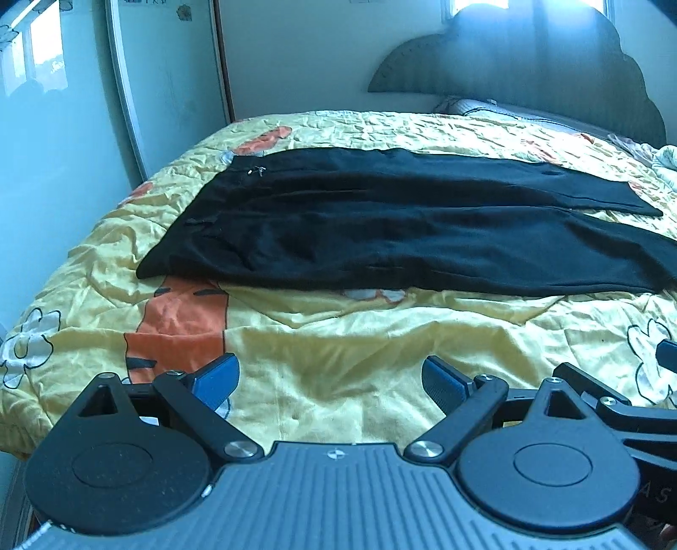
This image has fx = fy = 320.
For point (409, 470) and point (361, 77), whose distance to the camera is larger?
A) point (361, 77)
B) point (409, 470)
A)

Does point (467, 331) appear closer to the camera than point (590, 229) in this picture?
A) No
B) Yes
B)

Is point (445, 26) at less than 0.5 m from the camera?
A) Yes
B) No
B)

